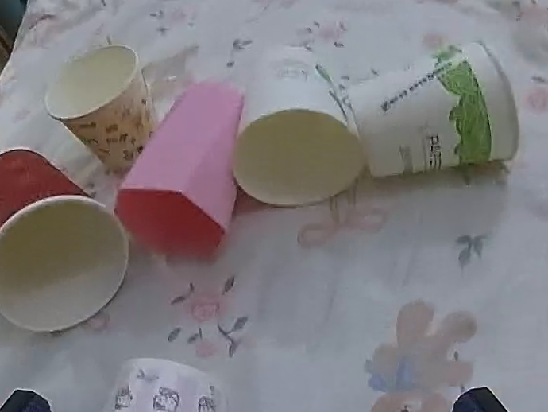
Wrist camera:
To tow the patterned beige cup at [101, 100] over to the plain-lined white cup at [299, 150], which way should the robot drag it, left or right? Right.
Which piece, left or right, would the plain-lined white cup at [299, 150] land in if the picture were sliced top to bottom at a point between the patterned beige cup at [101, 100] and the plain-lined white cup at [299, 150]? Right.
